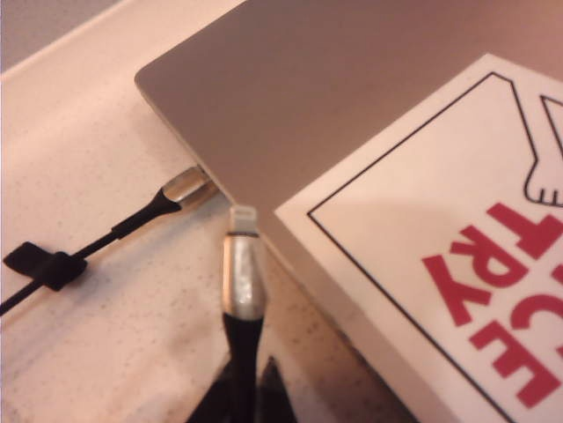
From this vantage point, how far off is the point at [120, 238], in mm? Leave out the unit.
154
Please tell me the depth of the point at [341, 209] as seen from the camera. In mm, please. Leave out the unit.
116
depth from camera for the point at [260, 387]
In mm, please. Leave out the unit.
84
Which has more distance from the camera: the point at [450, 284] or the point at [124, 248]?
point at [124, 248]
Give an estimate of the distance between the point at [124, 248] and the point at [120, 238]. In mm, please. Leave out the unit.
11
